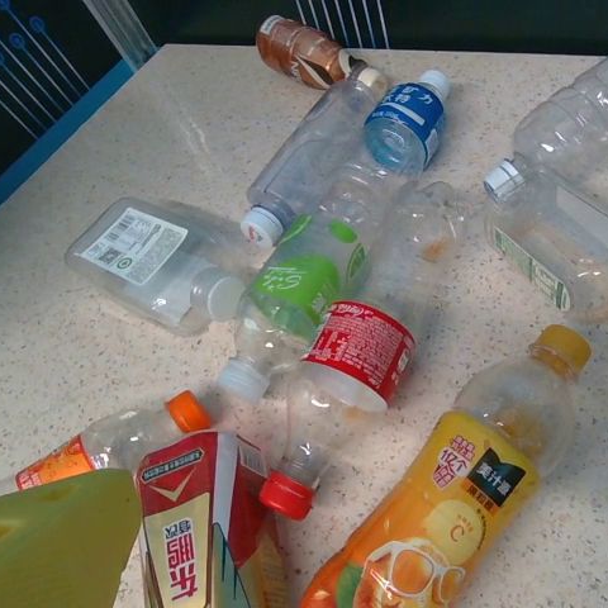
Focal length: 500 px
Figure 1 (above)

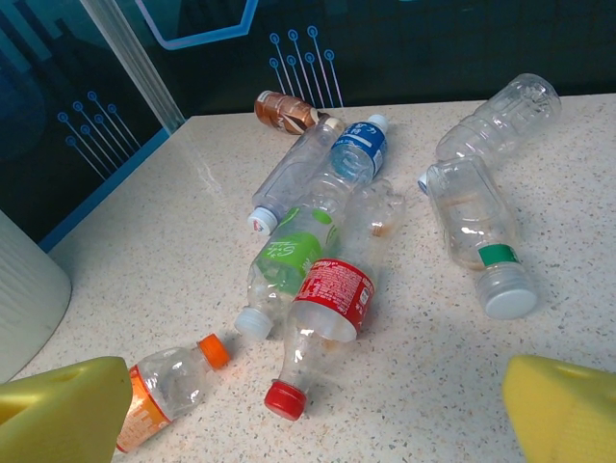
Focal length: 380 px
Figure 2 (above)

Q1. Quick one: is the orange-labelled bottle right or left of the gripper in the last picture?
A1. left

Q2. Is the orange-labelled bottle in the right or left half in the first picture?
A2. right

